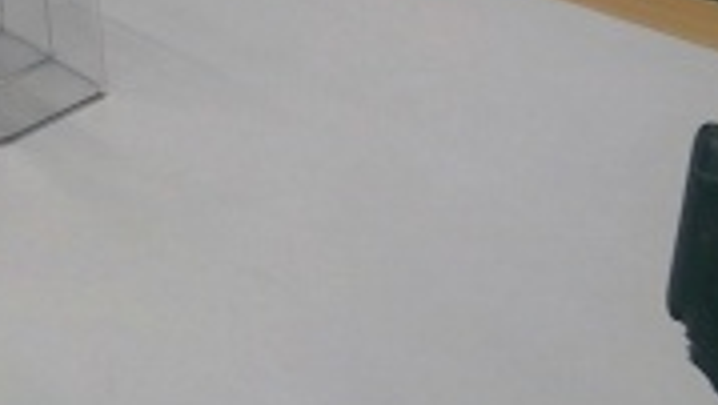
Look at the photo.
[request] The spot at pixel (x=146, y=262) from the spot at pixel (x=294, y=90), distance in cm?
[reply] 12.2 cm.
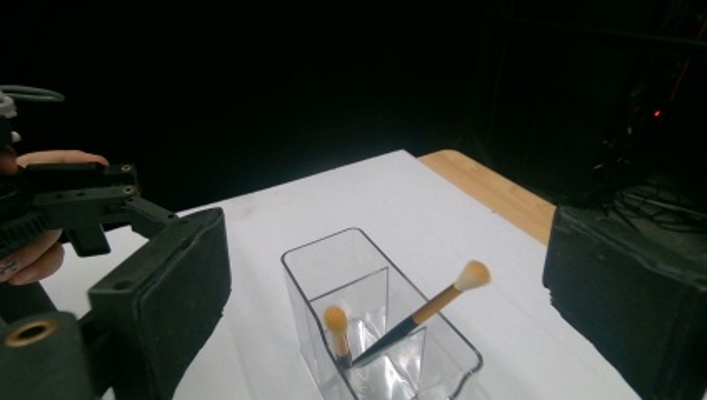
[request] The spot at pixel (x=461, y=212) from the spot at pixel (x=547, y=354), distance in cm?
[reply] 19.6 cm.
